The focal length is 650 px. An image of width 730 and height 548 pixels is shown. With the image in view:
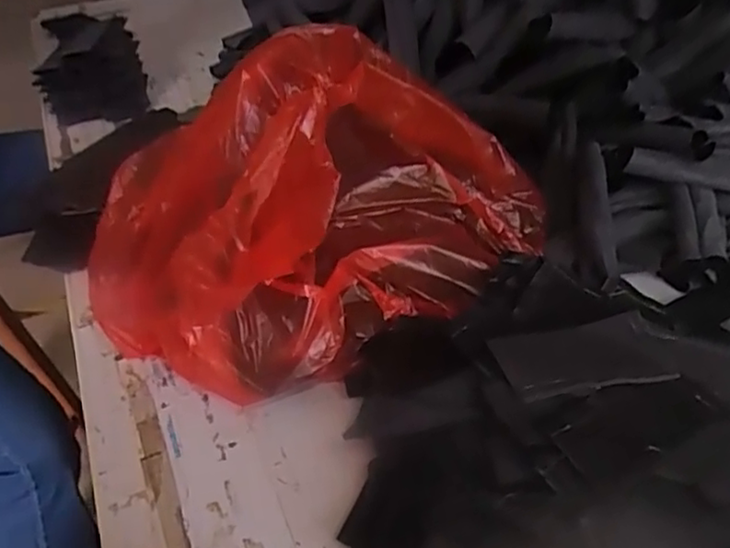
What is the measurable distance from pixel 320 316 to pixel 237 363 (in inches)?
2.75

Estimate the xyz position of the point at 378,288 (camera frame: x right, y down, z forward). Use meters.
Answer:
(0.011, 0.011, 0.496)

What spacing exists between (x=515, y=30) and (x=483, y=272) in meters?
0.24

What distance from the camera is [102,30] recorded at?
964 mm

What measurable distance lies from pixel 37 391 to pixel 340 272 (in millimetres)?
558

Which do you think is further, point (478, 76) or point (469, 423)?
point (478, 76)

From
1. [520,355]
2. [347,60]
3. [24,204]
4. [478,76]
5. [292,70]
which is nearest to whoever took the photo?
[292,70]

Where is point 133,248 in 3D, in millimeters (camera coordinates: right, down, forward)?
(-175, -19, 492)

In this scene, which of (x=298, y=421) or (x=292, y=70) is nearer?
(x=292, y=70)

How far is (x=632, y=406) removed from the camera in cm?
39.4

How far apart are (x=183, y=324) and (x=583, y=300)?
0.938 feet

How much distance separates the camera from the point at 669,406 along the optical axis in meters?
0.40

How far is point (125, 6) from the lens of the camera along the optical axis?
1463 mm

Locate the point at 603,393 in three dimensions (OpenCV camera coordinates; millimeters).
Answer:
(147, 74, 400)

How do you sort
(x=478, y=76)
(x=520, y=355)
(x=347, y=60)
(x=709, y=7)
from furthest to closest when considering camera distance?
1. (x=478, y=76)
2. (x=709, y=7)
3. (x=347, y=60)
4. (x=520, y=355)

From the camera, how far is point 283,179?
392 mm

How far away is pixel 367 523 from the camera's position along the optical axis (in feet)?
1.27

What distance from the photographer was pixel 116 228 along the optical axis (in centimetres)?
51.2

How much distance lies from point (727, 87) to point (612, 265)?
0.629 ft

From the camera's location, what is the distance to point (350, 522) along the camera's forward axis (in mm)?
394

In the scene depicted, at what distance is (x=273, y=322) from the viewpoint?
47.5cm

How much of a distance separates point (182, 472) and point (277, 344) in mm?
109
